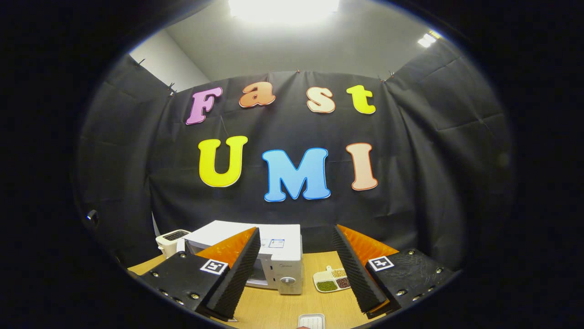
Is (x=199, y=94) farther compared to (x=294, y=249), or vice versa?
(x=199, y=94)

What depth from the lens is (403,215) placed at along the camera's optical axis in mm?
680

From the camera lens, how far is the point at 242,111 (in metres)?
0.78

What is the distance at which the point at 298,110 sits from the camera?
0.80 metres

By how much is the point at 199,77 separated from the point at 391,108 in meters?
2.48

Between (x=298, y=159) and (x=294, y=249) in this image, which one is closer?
(x=294, y=249)

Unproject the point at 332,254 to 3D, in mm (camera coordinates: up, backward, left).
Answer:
(-537, -640, -213)

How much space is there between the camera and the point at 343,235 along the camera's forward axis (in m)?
0.12

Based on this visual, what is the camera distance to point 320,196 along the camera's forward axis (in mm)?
740

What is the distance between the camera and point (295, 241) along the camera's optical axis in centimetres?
43.2

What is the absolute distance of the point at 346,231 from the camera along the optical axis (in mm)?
126

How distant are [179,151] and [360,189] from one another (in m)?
1.15

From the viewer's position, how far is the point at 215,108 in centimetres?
77.7

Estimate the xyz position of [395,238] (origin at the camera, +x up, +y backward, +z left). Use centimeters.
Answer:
(-52.7, -66.7, -66.7)

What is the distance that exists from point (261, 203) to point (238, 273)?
2.279 ft

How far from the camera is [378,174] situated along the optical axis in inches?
29.73

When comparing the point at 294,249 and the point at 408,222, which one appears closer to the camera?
the point at 294,249

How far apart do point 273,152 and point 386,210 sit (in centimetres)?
76.8

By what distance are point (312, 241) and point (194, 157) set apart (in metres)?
0.88

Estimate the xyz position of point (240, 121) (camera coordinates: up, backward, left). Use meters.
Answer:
(0.304, -0.769, 0.307)

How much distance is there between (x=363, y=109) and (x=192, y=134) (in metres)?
1.12
